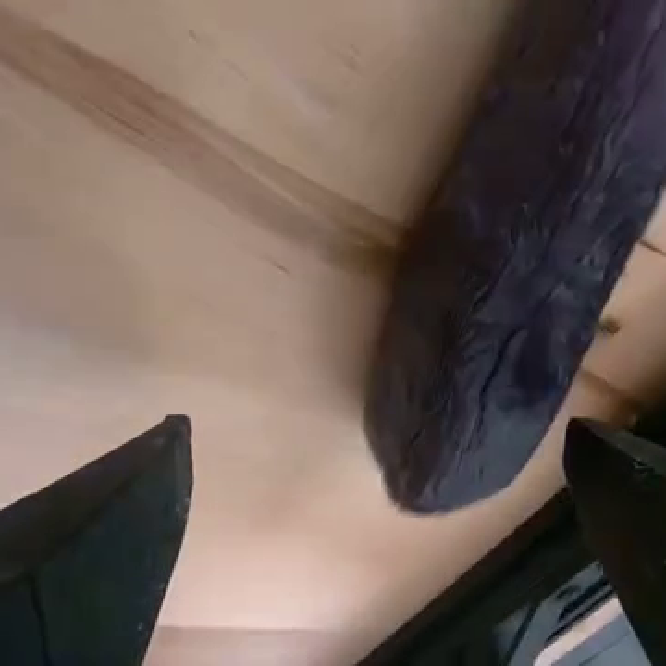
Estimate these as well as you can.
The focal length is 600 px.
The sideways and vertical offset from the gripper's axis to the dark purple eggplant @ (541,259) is 2.6 cm right and 3.2 cm up.
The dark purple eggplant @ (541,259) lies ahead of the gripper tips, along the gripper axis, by 0.6 cm.
